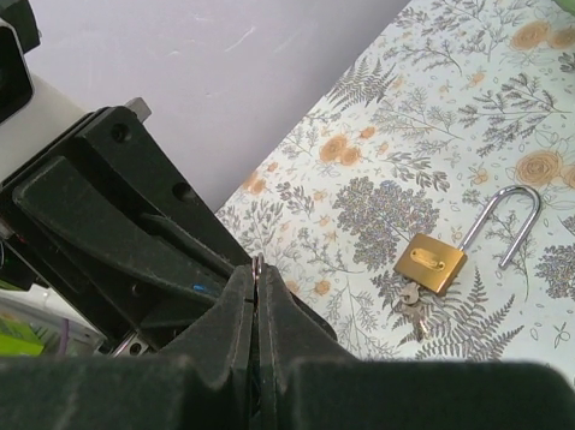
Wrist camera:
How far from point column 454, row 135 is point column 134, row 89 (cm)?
45.1
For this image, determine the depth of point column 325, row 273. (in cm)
55.4
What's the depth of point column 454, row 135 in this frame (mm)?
532
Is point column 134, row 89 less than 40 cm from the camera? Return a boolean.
False
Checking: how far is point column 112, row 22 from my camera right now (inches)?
25.0
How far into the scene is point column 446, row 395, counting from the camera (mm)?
33
